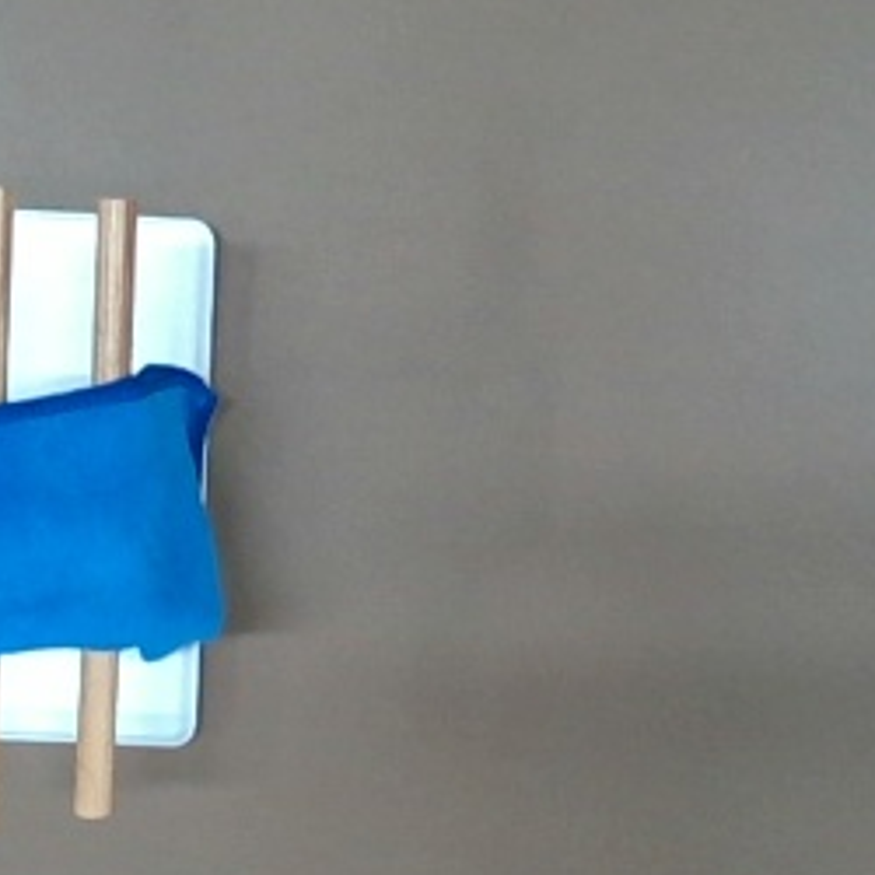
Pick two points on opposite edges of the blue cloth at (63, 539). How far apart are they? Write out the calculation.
True size ≈ 9.2 cm
Opposite edges: (58, 396), (67, 645)
Size in the image = √((67 - 58)² + (645 - 396)²) = 249 px
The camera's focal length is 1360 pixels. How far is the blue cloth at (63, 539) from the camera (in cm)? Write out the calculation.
Distance = focal length · true size / size in the image = 1360 · 9.2 / 249 = 50.2 cm
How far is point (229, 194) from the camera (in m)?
0.616
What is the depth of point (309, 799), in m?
0.644
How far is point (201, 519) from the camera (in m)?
0.547
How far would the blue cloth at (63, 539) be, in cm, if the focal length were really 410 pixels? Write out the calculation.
Distance = focal length · true size / size in the image = 410 · 9.2 / 249 = 15.1 cm
